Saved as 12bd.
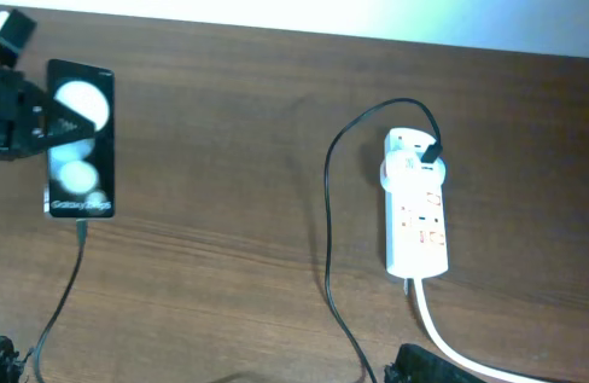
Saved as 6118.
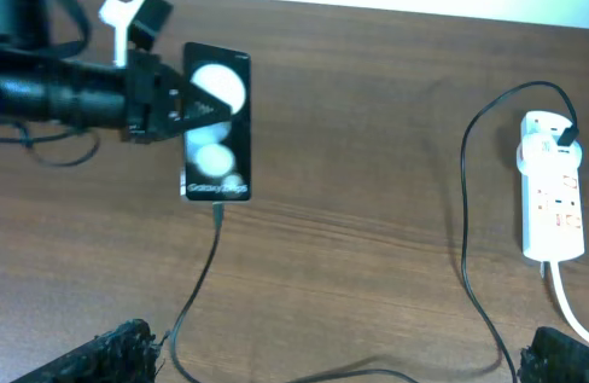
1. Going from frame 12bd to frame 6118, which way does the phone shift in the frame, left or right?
right
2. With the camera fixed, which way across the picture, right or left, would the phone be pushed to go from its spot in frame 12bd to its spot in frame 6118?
right
